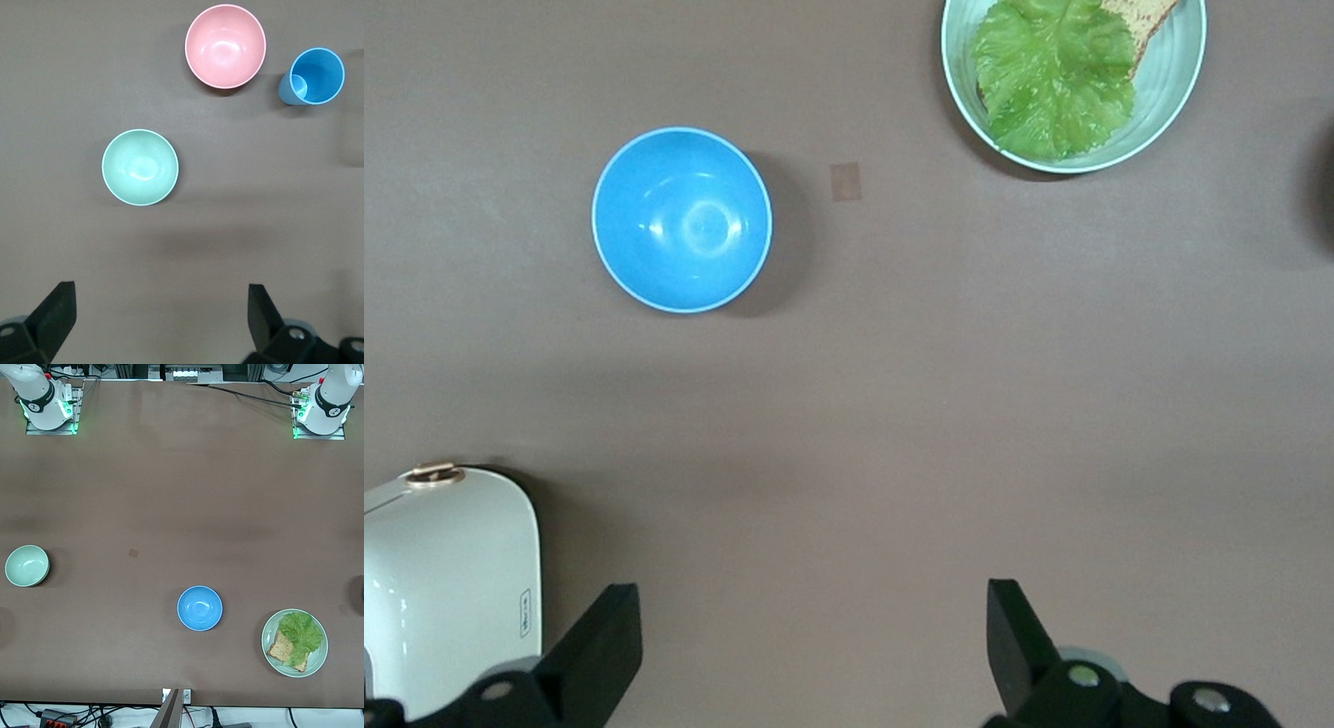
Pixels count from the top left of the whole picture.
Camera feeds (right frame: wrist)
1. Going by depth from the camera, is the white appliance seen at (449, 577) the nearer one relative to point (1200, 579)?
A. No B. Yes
B. Yes
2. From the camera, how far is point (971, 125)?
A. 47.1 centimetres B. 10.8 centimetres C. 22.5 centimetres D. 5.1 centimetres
A. 47.1 centimetres
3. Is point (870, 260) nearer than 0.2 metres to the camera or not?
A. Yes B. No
B. No
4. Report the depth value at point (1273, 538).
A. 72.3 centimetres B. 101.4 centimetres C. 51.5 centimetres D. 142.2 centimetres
C. 51.5 centimetres
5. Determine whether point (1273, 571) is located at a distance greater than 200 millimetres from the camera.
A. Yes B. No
A. Yes
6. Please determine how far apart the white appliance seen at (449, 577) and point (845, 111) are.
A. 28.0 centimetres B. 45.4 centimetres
B. 45.4 centimetres
